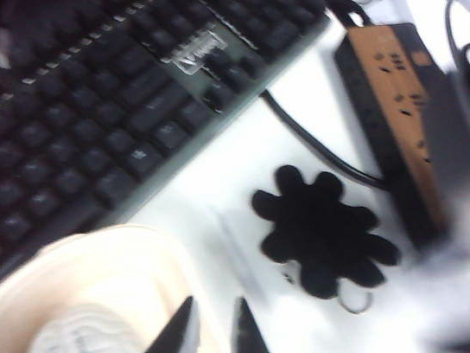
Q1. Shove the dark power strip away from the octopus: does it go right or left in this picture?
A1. right

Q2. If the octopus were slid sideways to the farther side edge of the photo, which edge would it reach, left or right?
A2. left

